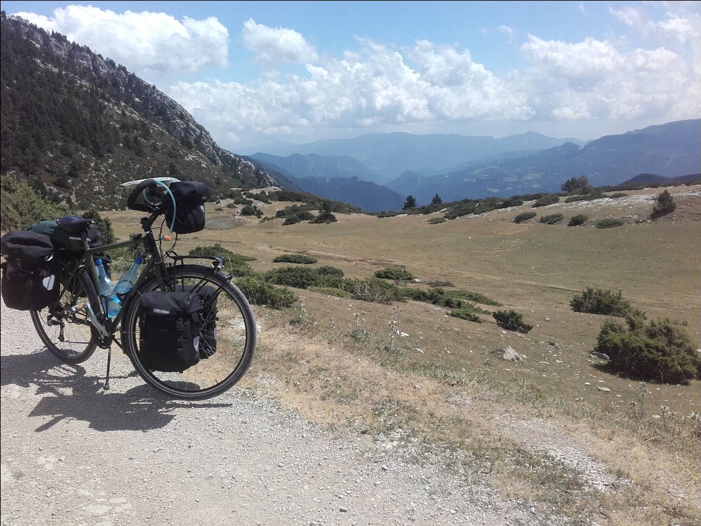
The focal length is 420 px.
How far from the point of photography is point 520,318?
1413 centimetres

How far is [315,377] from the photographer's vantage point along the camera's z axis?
13.8 ft

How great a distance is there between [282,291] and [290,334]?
2.84m

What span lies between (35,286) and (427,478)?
3392 millimetres

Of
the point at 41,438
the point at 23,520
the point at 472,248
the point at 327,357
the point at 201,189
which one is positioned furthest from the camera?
the point at 472,248

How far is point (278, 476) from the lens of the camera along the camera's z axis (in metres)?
2.68

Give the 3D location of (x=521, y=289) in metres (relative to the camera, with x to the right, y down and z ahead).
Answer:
(9.23, 1.45, 22.90)

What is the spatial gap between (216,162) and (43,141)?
1064cm

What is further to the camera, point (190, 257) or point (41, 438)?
point (190, 257)

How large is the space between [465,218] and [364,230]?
1222 cm

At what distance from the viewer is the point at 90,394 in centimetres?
343

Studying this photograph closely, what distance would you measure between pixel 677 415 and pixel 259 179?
44.8 metres

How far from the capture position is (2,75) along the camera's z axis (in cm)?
1466

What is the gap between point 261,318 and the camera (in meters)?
6.15

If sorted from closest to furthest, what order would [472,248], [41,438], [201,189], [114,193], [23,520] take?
[23,520] → [41,438] → [201,189] → [114,193] → [472,248]

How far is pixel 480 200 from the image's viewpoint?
5612 centimetres

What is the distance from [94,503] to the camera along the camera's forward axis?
2.20 m

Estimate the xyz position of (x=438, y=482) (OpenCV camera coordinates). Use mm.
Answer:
(578, 1453, 2798)

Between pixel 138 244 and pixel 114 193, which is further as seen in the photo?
pixel 114 193

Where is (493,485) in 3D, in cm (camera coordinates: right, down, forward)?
(96, 148, 282)

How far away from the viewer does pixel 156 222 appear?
341 cm

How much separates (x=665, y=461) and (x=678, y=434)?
1.24 meters

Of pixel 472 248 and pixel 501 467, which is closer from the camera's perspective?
pixel 501 467
